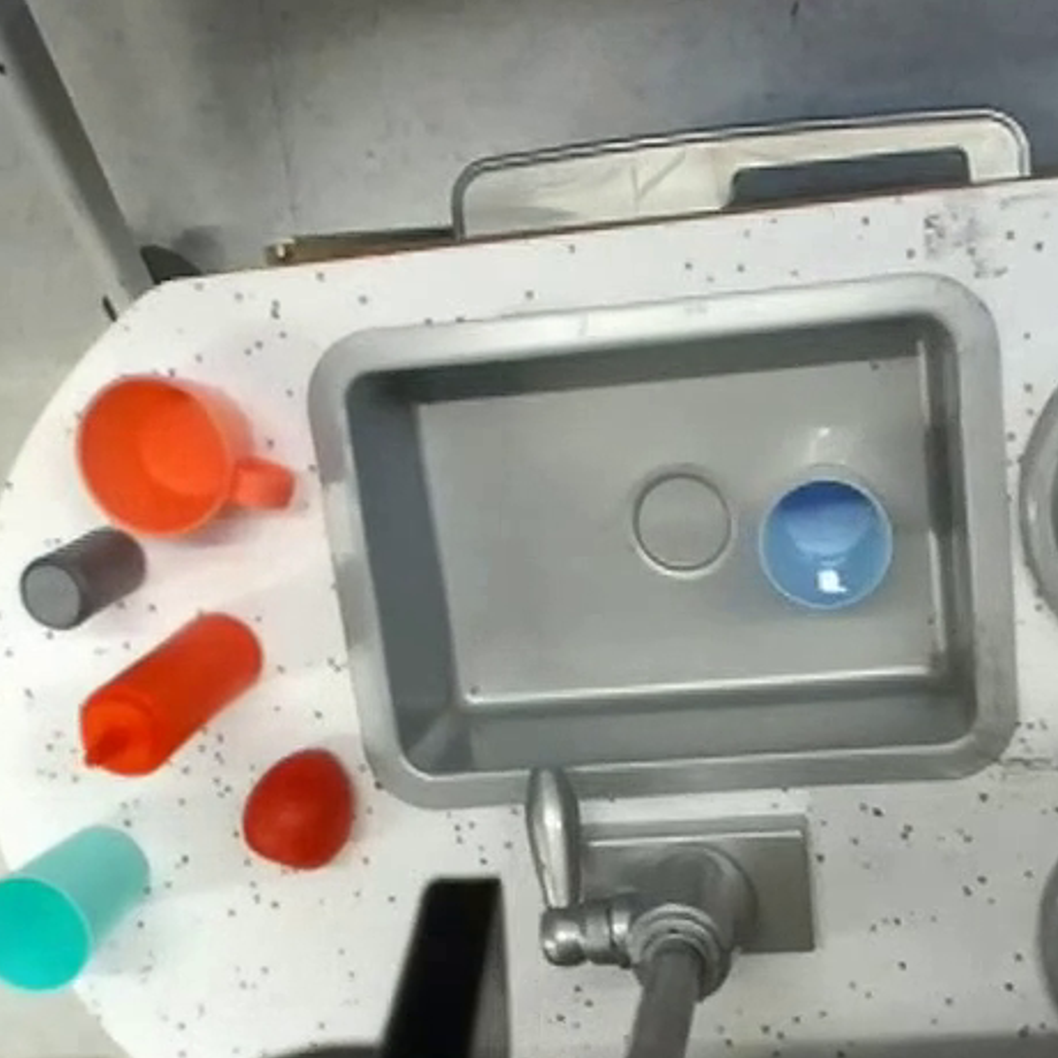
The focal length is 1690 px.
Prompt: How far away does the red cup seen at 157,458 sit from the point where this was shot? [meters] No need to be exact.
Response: 0.60

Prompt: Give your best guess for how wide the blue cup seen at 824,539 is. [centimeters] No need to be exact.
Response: 5

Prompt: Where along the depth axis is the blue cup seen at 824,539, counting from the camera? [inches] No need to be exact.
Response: 24

